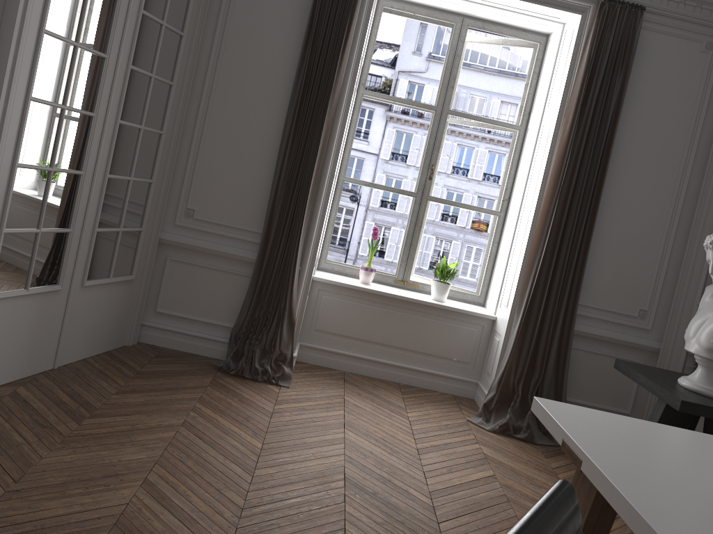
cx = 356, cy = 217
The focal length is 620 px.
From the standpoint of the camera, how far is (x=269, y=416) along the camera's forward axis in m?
3.64

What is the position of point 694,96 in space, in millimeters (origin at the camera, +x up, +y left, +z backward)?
(875, -2458, -4475)

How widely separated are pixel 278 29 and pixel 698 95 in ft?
10.1

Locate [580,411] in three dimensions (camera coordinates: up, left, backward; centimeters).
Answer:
(-78, -90, -247)

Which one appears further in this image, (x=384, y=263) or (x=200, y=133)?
(x=384, y=263)

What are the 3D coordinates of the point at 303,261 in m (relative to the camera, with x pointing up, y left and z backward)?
(-0.32, 0.38, -4.42)

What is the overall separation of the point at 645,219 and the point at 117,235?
12.1 ft

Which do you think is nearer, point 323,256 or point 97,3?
point 97,3

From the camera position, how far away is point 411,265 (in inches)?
203

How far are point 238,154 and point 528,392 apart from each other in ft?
8.82

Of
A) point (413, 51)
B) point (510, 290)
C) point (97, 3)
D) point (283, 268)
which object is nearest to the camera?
point (97, 3)

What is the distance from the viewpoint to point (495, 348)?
468cm

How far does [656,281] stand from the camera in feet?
14.9

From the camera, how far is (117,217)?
12.7ft

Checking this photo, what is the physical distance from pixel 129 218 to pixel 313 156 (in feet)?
4.25

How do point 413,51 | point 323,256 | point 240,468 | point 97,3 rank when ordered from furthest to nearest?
1. point 413,51
2. point 323,256
3. point 97,3
4. point 240,468

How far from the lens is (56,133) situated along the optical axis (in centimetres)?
322

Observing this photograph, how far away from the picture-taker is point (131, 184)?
3.95m

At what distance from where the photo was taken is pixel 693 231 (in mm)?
4407

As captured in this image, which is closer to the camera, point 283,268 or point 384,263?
point 283,268

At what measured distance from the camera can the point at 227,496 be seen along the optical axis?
267 centimetres

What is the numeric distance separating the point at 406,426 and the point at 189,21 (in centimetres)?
304

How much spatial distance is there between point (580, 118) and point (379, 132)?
3.82 m
